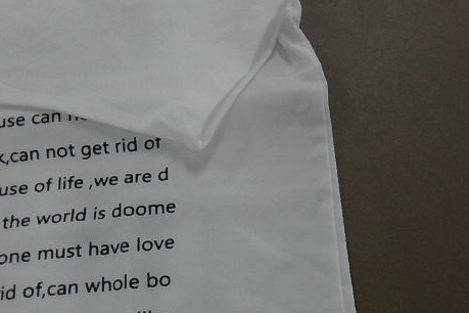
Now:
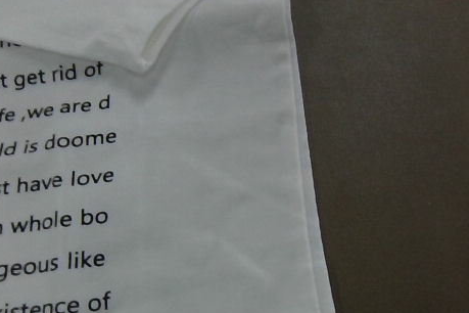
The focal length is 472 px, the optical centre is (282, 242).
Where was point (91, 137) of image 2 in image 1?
[153, 207]
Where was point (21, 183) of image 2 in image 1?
[92, 247]
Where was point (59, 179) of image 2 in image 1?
[126, 245]
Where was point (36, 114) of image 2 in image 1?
[102, 182]
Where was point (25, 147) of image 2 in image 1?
[94, 214]
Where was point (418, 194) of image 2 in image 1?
[437, 269]
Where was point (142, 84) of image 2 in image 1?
[197, 158]
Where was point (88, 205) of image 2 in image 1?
[152, 269]
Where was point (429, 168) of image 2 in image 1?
[447, 245]
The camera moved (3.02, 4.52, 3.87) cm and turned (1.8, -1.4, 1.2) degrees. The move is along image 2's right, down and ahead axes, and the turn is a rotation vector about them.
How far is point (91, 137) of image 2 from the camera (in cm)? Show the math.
Match in image 1: (153, 207)
Lens distortion: small
Corrected for the turn = (153, 207) rotated by (-1.8, 1.4, -1.2) degrees = (165, 225)
Disparity in y = 225 - 137 = 88 px
Pixels from centre = 225 - 242 = -17 px
Depth = (focal length × move down - pixels from centre × move ahead) / disparity = (472 × 4.52 - (-17) × 3.87) / 88 = (2133.44 - (-65.79)) / 88 = 2199.23 / 88 = 25.0 cm
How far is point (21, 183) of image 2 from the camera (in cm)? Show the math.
Match in image 1: (92, 247)
Lens distortion: small
Corrected for the turn = (92, 247) rotated by (-1.8, 1.4, -1.2) degrees = (105, 266)
Disparity in x = 105 - 21 = 84 px
Pixels from centre = 105 - 282 = -177 px
Depth = (focal length × move right - pixels from centre × move ahead) / disparity = (472 × 3.02 - (-177) × 3.87) / 84 = (1425.44 - (-684.99)) / 84 = 2110.43 / 84 = 25.1 cm
